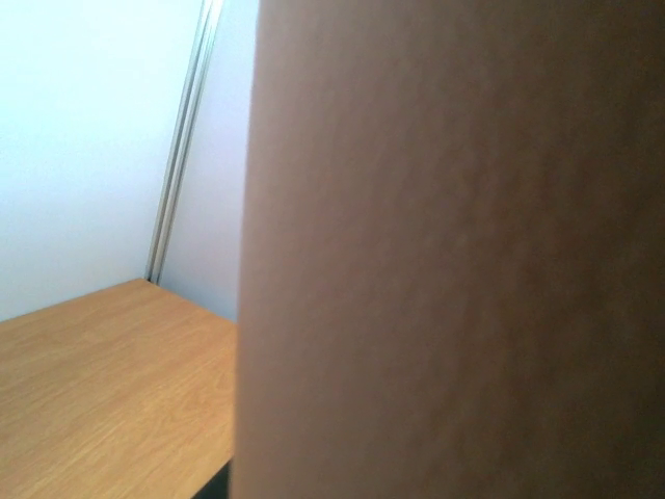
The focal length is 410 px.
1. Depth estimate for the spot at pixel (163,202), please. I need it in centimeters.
Roughly 94.5cm.
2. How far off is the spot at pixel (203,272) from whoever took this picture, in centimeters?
It's 96.6cm away.
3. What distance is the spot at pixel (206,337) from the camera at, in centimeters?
82.5cm from the camera.
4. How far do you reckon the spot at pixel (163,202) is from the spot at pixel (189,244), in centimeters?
About 11.5cm, straight-line.
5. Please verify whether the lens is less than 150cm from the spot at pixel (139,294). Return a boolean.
true
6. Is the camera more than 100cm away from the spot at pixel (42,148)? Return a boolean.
false
